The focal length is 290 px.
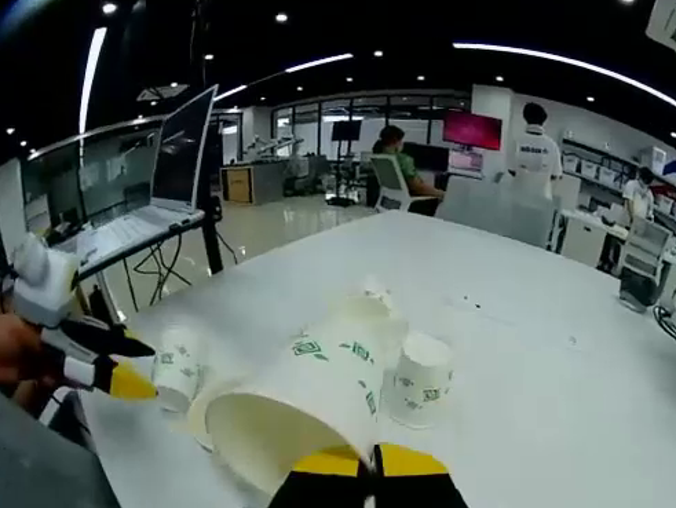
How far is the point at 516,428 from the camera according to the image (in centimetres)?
23.7

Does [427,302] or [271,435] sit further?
[427,302]

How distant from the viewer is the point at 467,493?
17.5 centimetres

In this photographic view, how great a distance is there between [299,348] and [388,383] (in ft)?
0.793

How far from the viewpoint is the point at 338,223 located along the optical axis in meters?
3.510

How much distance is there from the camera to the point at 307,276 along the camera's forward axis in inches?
24.02

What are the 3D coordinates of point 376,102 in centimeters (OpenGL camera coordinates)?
(67.2, 305.1, -515.3)

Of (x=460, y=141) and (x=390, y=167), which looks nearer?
(x=390, y=167)

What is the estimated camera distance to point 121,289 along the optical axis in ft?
6.428

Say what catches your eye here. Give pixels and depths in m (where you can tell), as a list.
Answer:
- lifted cup [289, 410]
- overturned cup [419, 379]: 0.243 m

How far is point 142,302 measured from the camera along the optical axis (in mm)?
1824

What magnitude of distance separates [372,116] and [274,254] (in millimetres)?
5383

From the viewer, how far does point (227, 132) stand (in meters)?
5.380

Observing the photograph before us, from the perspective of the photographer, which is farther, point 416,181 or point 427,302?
point 416,181

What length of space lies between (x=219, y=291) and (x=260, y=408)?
500 mm

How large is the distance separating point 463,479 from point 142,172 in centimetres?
593.9

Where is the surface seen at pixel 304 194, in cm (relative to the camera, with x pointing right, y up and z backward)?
(-61.6, 110.1, -524.7)

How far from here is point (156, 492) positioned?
0.166 metres
